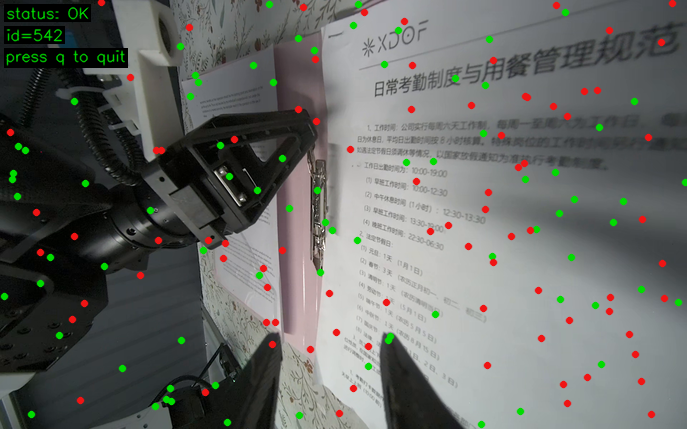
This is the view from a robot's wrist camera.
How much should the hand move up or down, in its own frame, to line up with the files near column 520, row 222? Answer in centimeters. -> 3.2cm up.
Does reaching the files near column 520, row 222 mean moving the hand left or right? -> Right.
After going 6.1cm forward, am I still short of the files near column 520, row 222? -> Nope.
